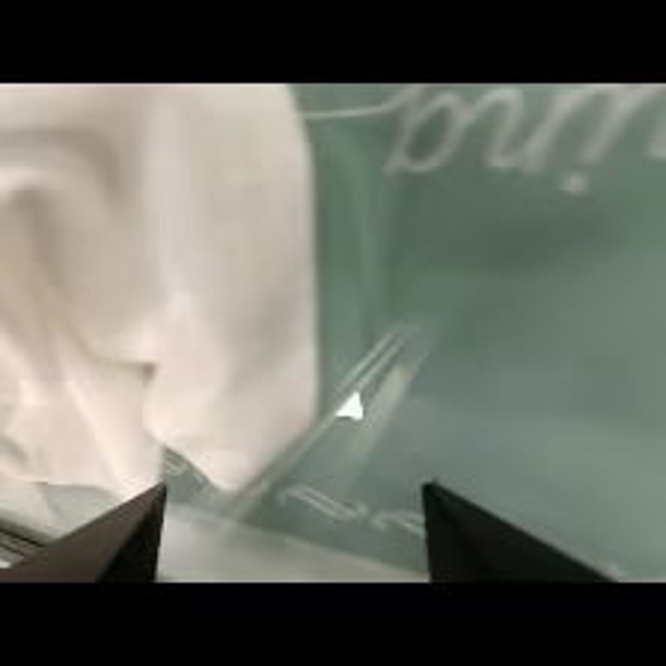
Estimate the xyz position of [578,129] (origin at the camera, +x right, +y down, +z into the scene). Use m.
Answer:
(0.059, -0.049, 0.140)

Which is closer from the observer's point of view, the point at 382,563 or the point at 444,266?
the point at 444,266

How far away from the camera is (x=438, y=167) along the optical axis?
0.16 m

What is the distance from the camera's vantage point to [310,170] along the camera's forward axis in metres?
0.18

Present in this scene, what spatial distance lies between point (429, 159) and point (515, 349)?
52 mm

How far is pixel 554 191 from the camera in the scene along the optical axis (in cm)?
14.8

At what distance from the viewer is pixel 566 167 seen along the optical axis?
144 millimetres

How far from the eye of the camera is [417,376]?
0.627ft

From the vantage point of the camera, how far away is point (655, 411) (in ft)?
0.53

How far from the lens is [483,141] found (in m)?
0.15

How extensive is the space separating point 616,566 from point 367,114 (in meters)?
0.14

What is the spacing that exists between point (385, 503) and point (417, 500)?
1.3 centimetres

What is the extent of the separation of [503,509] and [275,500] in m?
0.09

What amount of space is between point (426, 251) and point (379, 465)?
0.249 ft

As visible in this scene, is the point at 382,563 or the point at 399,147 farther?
the point at 382,563

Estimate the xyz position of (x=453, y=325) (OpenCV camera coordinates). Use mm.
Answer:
(43, -12, 177)

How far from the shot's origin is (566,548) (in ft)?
0.64

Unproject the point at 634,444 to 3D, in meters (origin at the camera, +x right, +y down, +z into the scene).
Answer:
(0.085, 0.018, 0.167)

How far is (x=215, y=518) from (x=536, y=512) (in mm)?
135

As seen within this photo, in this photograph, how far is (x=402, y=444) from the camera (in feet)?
0.68
